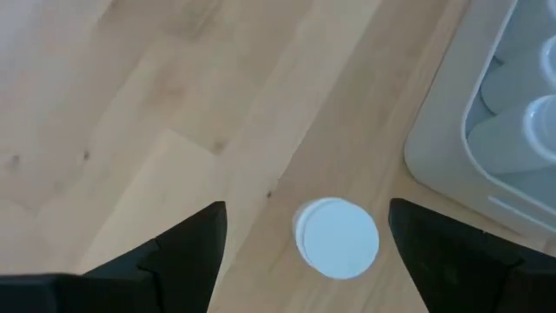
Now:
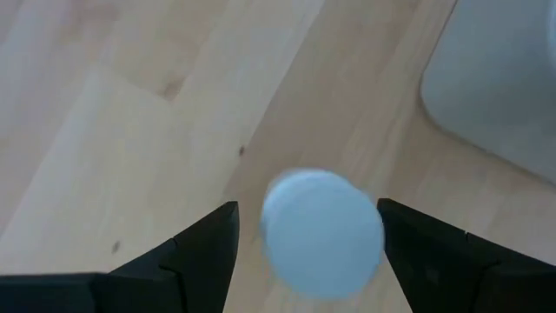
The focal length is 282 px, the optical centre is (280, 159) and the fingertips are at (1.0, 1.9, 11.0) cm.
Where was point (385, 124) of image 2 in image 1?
[377, 177]
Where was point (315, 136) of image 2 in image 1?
[325, 184]
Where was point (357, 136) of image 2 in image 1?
[356, 185]
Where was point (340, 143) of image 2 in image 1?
[343, 189]
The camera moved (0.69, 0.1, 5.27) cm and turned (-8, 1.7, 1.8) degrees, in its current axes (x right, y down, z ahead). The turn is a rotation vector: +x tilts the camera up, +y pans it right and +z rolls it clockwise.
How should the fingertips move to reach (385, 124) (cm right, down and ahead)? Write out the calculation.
Same point in image 1: (377, 177)
Lens distortion: small
Without the rotation = (377, 177) rotated by (8, -1.7, -1.8) degrees = (368, 135)
Disparity in x = 368 - 385 = -17 px
Pixels from centre = 368 - 280 = 88 px
Depth = (focal length × move right - pixels from centre × move ahead) / disparity = (282 × 0.69 - 88 × 5.27) / (-17) = (194.58 - 463.76) / (-17) = -269.18 / (-17) = 15.8 cm
Right of the camera = (x - centre x) × depth / focal length = (385 - 280) × 15.8 / 282 = 5.9 cm
Down from the camera = (y - centre y) × depth / focal length = (124 - 159) × 15.8 / 282 = -2.0 cm
From the fingertips = (right, down, depth) - fingertips = (5.9, -2.0, 15.8) - (1.0, 1.9, 11.0) = (4.9, -3.9, 4.8) cm
Between the fingers? no
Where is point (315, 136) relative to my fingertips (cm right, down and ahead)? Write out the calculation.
Same point in image 1: (325, 184)
Lens distortion: small
Without the rotation = (325, 184) rotated by (8, -1.7, -1.8) degrees = (316, 143)
Disparity in y = 143 - 136 = 7 px, too small to triangulate
Depth ≈ 15.3 cm
Right of the camera = (x - centre x) × depth / focal length = (315 - 280) × 15.3 / 282 = 1.9 cm
Down from the camera = (y - centre y) × depth / focal length = (136 - 159) × 15.3 / 282 = -1.2 cm
From the fingertips = (right, down, depth) - fingertips = (1.9, -1.2, 15.3) - (1.0, 1.9, 11.0) = (0.9, -3.1, 4.3) cm
Between the fingers? no
